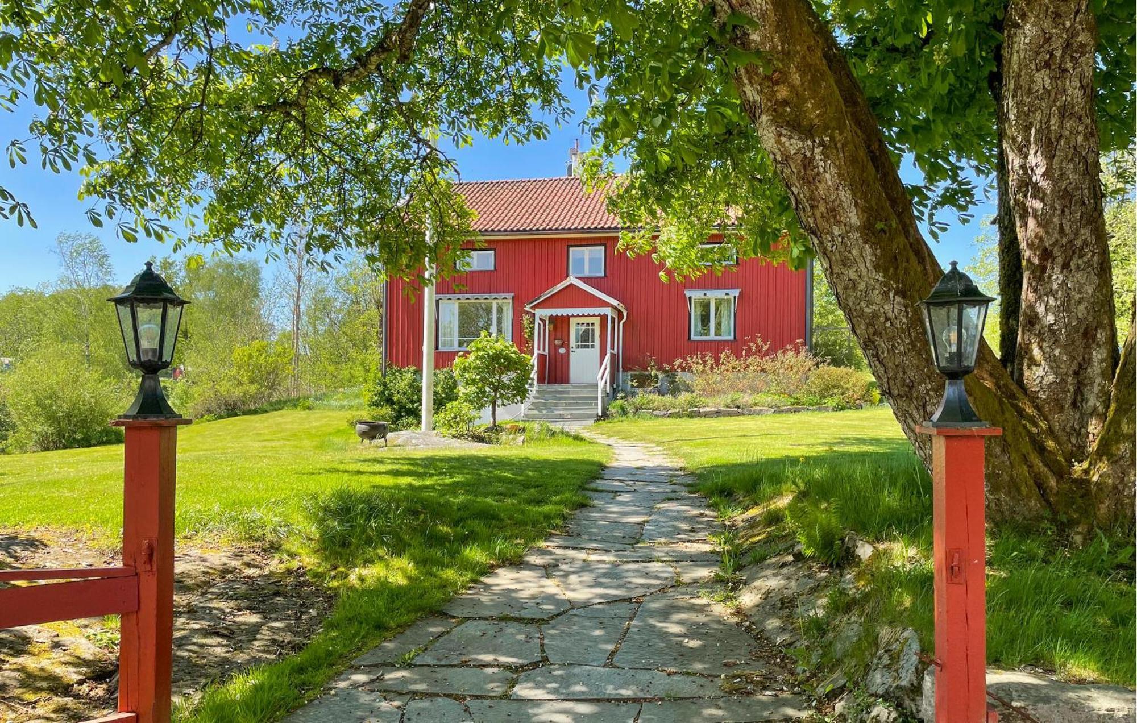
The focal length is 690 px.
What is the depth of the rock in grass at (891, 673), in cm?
266.4
